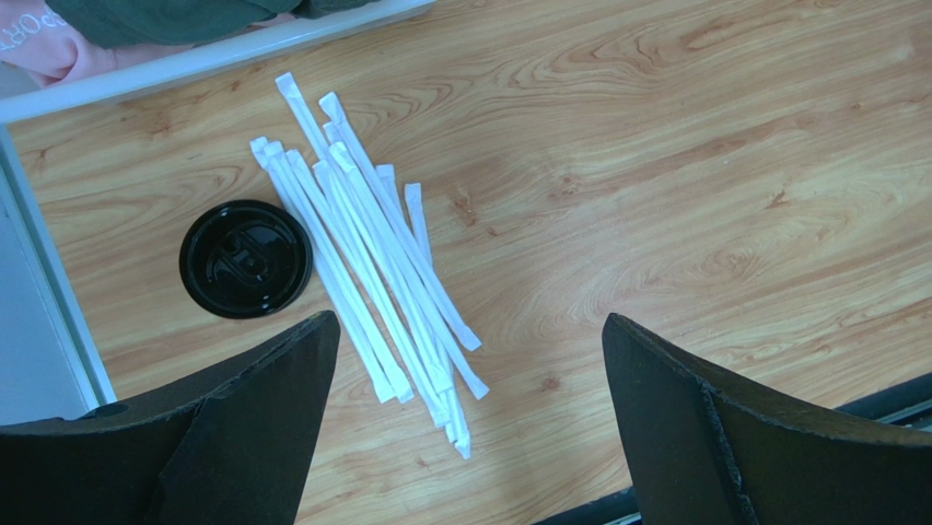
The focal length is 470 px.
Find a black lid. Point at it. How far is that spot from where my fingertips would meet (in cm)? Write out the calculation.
Where the fingertips would meet: at (469, 325), depth ≈ 14.9 cm
Black lid: at (244, 263), depth ≈ 36.7 cm
Forward = object depth − fingertip depth = 36.7 − 14.9 = 21.8 cm
Right of the fingertips ≈ -17.7 cm
Down from the fingertips ≈ -2.1 cm
Total distance = √(forward² + right² + down²) = √(21.8² + (-17.7)² + (-2.1)²) = 28.2 cm
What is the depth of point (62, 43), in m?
0.274
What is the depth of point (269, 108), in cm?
38.3
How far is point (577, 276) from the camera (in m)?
0.412
